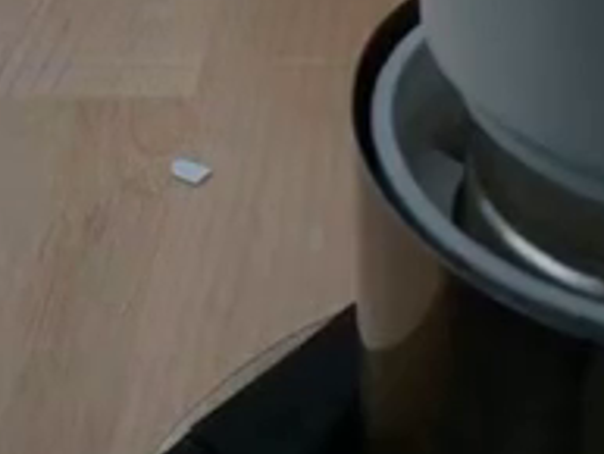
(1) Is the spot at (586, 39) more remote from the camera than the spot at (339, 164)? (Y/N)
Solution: N
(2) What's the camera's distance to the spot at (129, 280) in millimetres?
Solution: 153 mm
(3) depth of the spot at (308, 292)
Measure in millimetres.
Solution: 149 mm
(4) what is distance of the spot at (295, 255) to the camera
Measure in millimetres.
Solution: 155 mm
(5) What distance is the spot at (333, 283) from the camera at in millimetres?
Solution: 149 mm
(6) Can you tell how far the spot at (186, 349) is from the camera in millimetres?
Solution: 143 mm
